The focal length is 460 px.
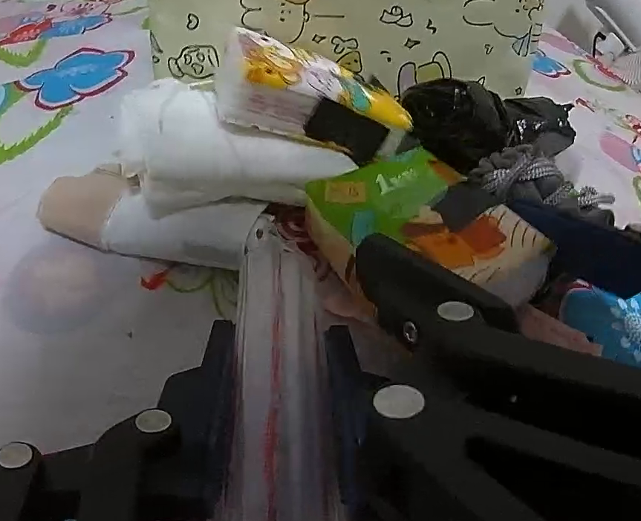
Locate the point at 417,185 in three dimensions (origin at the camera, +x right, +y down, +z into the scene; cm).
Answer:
(3.3, -2.5, 15.3)

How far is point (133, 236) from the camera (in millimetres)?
149

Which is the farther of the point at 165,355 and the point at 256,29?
the point at 256,29

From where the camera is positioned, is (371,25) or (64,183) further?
(371,25)

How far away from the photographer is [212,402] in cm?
8.2

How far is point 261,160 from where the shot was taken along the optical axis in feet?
0.502

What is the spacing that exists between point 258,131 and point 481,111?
88mm

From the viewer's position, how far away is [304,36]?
185mm

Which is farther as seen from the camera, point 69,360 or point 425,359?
point 69,360

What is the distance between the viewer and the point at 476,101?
165 mm

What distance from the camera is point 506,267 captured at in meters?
0.123

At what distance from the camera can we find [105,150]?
200mm

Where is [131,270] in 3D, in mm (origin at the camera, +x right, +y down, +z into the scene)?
(-67, 4, 153)

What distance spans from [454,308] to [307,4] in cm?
15.0

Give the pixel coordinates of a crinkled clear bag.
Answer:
[279, 412]

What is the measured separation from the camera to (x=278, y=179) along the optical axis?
156 mm

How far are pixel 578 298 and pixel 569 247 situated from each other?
50 millimetres

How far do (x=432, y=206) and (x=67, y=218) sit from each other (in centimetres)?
13.2
